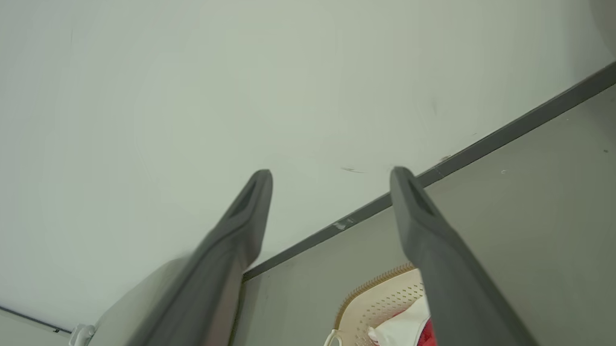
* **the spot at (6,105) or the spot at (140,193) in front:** the spot at (6,105)
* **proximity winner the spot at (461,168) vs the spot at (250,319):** the spot at (461,168)
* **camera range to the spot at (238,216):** 8.6 cm
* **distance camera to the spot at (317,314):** 81.6 cm
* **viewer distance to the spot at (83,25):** 52.8 cm
